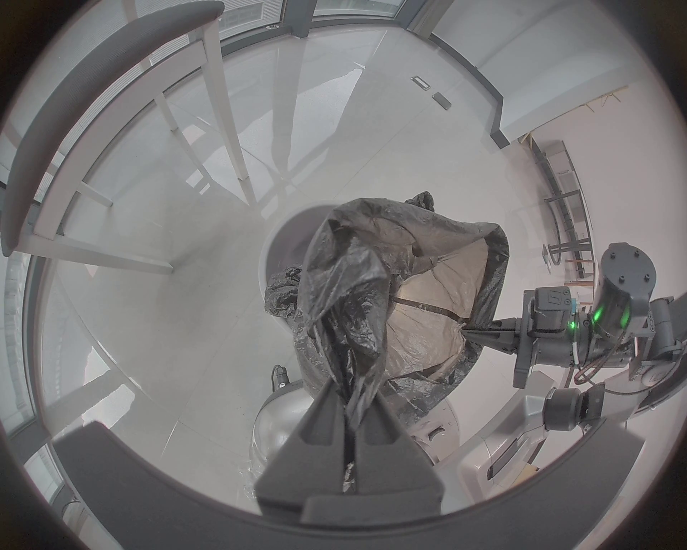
Q1. Looking at this photo, what's the depth of the point at column 176, row 234?
1. 39.0 centimeters 2. 9.9 centimeters 3. 5.0 centimeters 4. 19.6 centimeters
A1. 1.

Q2. Along the viewing direction, how far away is the point at column 176, row 273?
1. 38.7 centimeters 2. 19.5 centimeters
A2. 1.

Q3. Estimate how far from the lens the point at column 234, row 239 is.
1. 44.2 centimeters 2. 20.2 centimeters
A3. 1.

Q4. So which is further, the point at column 226, row 227 or the point at column 368, row 162?
1. the point at column 226, row 227 2. the point at column 368, row 162
A4. 2.

Q5. What's the camera's distance to the point at column 424, row 185?
1. 17.6 centimeters 2. 64.3 centimeters 3. 33.7 centimeters
A5. 2.

Q6. From this vantage point, how far off is the point at column 327, row 149?
1. 101.5 centimeters 2. 193.3 centimeters 3. 53.3 centimeters 4. 28.0 centimeters
A6. 3.

